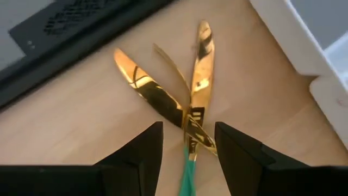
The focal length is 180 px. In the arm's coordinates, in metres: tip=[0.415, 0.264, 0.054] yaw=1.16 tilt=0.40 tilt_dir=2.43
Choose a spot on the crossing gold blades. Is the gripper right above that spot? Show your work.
Crossing gold blades: pixel (191, 109)
Going straight down, the gripper lands at: (180, 122)
Gap right in the picture: about 0.011 m
Gap up in the picture: about 0.012 m
Picture right, in the arm's axes = (cos(yaw), sin(yaw)) = (cos(1.16), sin(1.16)) = (0.399, 0.917)
Picture up, in the arm's axes = (-sin(yaw), cos(yaw)) = (-0.917, 0.399)
Move = gap right * picture right + gap up * picture up = 0.011 * (0.399, 0.917) + 0.012 * (-0.917, 0.399) = (-0.007, 0.015) m
New position = tip + move = (0.415, 0.264) + (-0.007, 0.015) = (0.408, 0.279) m
Length of the move = sqrt((-0.007)^2 + 0.015^2) = 0.017 m
Lined up (within 0.02 m)? 0.017 < 0.02, so yes
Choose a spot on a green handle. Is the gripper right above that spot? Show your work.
Green handle: pixel (187, 170)
Going straight down, the gripper lands at: (180, 122)
Gap right in the picture: about 0.007 m
Gap up in the picture: about -0.045 m
Picture right, in the arm's axes = (cos(yaw), sin(yaw)) = (cos(1.16), sin(1.16)) = (0.399, 0.917)
Picture up, in the arm's axes = (-sin(yaw), cos(yaw)) = (-0.917, 0.399)
Move = gap right * picture right + gap up * picture up = 0.007 * (0.399, 0.917) + (-0.045) * (-0.917, 0.399) = (0.044, -0.012) m
New position = tip + move = (0.415, 0.264) + (0.044, -0.012) = (0.459, 0.252) m
Length of the move = sqrt(0.044^2 + (-0.012)^2) = 0.046 m
Lined up (within 0.02 m)? 0.046 >= 0.02, so no
